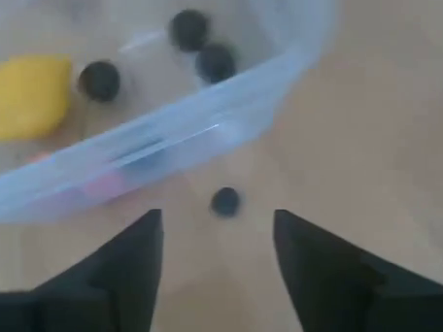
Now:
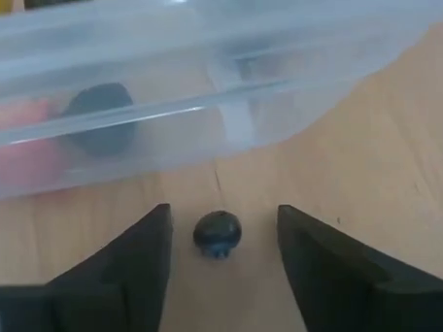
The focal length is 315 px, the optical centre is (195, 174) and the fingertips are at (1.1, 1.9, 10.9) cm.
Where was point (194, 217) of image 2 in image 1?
[210, 196]
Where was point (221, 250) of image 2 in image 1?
[229, 212]
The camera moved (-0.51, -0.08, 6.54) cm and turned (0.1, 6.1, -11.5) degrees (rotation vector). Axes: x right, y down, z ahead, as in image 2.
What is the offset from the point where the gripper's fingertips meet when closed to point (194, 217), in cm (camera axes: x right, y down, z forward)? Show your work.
Match in image 1: (210, 196)
Lens distortion: too large to triangulate
Depth by eye ≈ 11.5 cm
Right of the camera = (x - centre x) * depth / focal length = (194 - 195) * 11.5 / 315 = 0.0 cm
Down from the camera = (y - centre y) * depth / focal length = (217 - 174) * 11.5 / 315 = 1.6 cm
Offset = (right, down, depth) - fingertips = (0.0, 1.6, 11.5) - (1.1, 1.9, 10.9) = (-1.1, -0.3, 0.6) cm
Between the fingers? maybe
